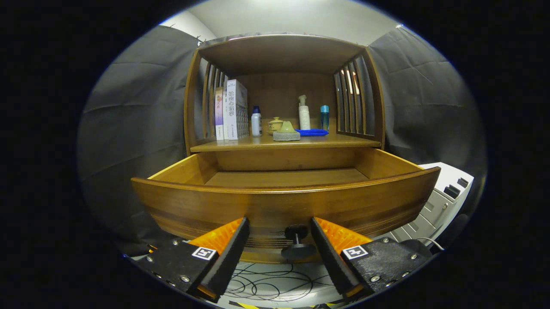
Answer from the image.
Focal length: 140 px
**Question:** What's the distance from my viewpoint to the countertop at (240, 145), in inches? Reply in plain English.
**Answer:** Along the camera's viewing axis, the countertop at (240, 145) is 13.0 in out.

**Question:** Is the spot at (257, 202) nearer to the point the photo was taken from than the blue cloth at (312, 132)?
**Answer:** yes

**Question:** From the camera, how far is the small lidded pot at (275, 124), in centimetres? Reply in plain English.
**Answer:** Along the camera's viewing axis, the small lidded pot at (275, 124) is 52.2 cm out.

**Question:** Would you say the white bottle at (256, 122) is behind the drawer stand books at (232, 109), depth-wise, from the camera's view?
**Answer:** yes

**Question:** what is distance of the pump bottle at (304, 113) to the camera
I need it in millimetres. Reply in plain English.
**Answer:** The pump bottle at (304, 113) sits 542 mm from the camera.

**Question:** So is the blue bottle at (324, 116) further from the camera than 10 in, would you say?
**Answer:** yes

